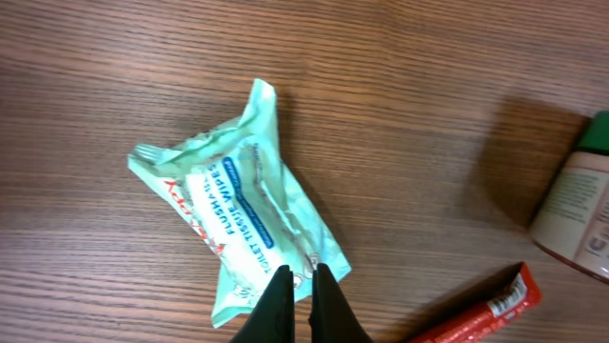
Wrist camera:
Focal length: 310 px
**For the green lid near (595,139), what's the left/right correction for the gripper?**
Right 15.9 cm.

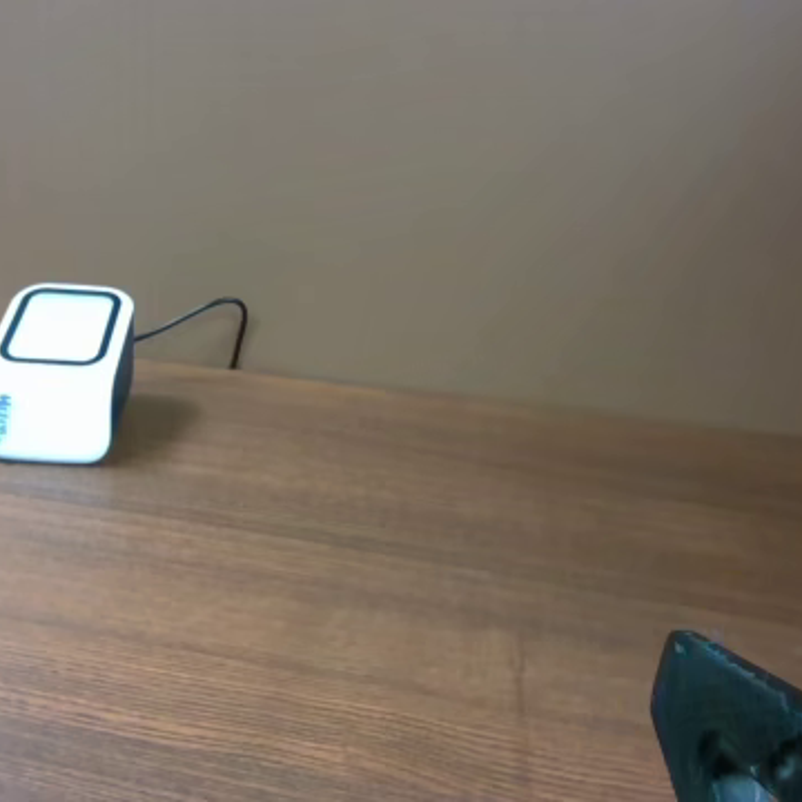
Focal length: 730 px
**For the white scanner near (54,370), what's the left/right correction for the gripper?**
Left 16.6 cm.

